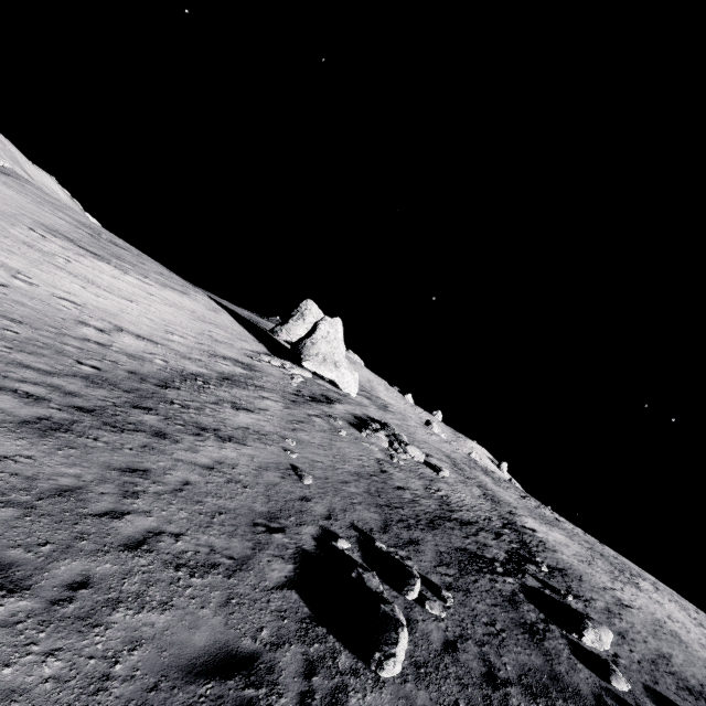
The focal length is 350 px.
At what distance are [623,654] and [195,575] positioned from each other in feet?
45.3

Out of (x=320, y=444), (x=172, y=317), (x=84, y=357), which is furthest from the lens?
(x=172, y=317)

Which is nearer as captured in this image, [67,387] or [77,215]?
[67,387]

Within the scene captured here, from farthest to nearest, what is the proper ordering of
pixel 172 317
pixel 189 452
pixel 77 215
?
1. pixel 77 215
2. pixel 172 317
3. pixel 189 452

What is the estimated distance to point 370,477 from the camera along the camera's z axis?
54.5 ft

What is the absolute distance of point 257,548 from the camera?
8797 millimetres

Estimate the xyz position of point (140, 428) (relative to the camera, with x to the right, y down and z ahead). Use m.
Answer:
(-7.01, 2.50, 11.66)

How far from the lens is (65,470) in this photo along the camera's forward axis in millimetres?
8312

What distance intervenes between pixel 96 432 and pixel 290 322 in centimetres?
3344

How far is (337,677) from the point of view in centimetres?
636

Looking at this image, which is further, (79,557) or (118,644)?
(79,557)

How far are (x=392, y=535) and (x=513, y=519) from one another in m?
12.0

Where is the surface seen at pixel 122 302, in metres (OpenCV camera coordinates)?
(-14.56, -3.18, 22.34)

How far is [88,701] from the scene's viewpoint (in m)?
4.50

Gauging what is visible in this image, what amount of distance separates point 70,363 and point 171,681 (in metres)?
12.1

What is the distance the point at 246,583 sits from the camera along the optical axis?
7617 millimetres

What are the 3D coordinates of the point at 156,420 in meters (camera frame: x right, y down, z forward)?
(-7.00, 2.41, 12.55)

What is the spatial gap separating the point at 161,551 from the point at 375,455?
1357cm

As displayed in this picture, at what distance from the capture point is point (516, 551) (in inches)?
634

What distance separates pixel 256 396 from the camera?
1991cm

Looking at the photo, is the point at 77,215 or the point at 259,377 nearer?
the point at 259,377

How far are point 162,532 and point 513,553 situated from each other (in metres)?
14.6

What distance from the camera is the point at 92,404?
11.5 metres
